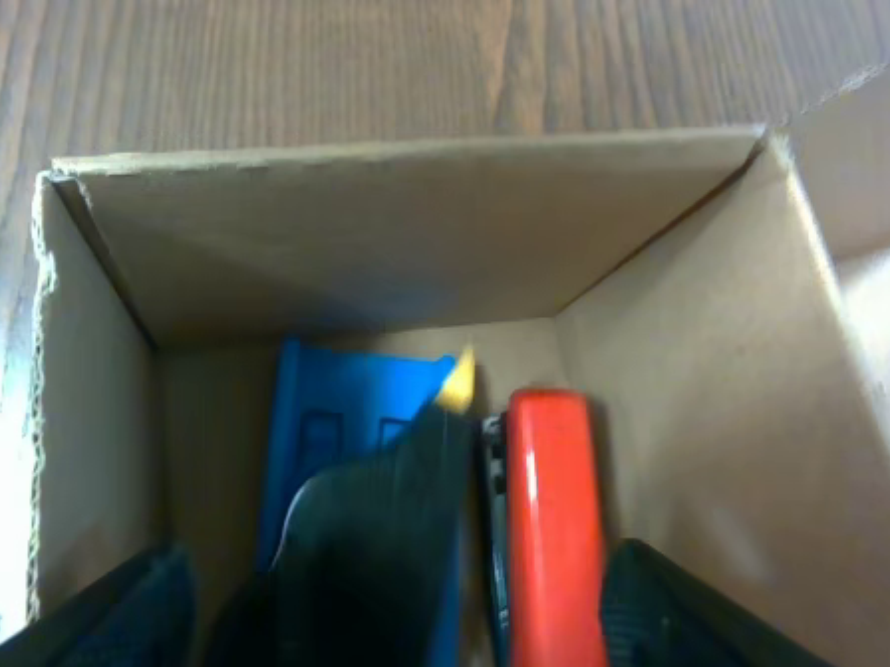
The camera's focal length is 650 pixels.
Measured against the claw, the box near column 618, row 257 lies right.
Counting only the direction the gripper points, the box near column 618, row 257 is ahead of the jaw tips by 9.6 cm.
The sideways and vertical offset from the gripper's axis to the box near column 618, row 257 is 6.1 cm to the right and 2.3 cm up.
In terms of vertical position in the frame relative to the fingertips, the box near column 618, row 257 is further up.
